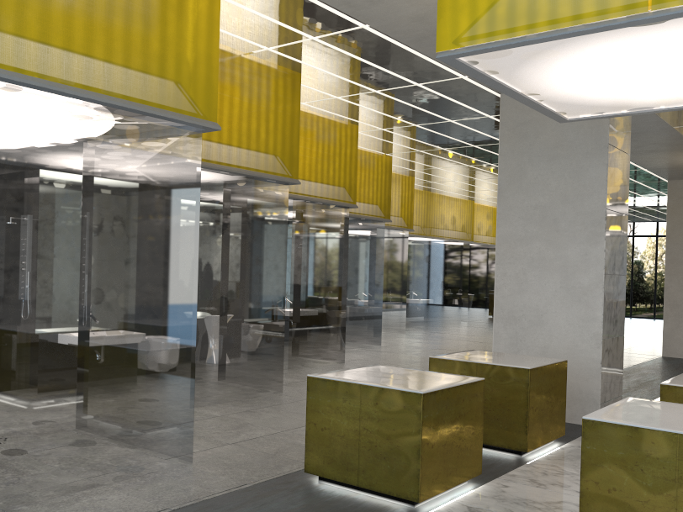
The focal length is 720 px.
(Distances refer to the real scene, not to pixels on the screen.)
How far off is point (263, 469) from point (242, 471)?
0.88 ft

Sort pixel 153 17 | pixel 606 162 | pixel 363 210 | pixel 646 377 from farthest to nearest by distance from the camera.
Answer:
pixel 363 210 → pixel 646 377 → pixel 606 162 → pixel 153 17

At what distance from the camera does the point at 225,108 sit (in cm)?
1169

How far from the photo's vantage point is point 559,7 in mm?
6124

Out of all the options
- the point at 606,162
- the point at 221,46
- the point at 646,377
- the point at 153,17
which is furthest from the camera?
the point at 646,377

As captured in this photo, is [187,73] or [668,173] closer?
[187,73]

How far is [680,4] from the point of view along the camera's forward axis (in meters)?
5.74

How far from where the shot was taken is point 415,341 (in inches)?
1001

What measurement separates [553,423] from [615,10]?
6238mm

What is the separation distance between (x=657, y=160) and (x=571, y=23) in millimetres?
16095

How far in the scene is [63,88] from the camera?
627cm

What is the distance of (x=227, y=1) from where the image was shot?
9.79 metres

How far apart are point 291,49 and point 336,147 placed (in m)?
5.75

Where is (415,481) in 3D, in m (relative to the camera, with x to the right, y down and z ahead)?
(0.66, 2.15, 7.21)

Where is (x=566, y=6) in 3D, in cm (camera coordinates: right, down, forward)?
(164, -189, 610)

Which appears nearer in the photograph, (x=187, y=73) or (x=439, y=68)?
(x=187, y=73)

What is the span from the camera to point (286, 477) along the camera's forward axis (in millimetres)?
7936

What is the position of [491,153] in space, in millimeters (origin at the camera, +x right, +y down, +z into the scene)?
(4228, -3014, 23095)

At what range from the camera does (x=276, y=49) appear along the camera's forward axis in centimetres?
1201

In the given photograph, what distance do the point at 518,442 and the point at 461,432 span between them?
6.89 ft

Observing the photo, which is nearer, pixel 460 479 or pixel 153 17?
pixel 153 17

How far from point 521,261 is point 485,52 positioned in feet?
22.9

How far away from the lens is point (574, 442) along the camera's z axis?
11096mm
